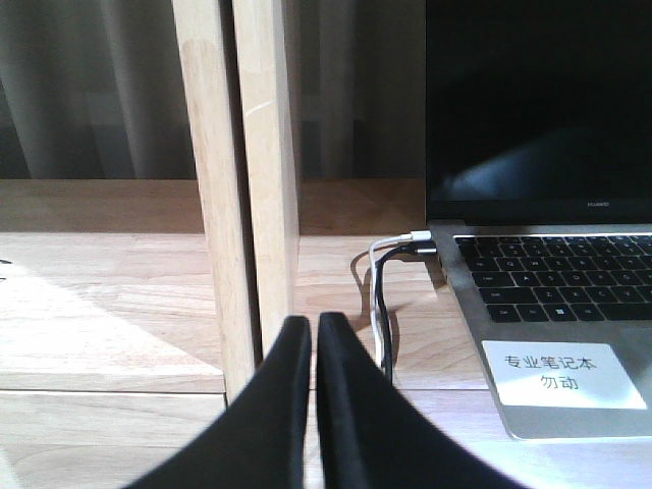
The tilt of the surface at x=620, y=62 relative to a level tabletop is 88 deg.
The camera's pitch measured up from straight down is 59 deg.
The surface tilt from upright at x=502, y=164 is 22 deg.
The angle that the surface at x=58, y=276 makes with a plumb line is 90 deg.
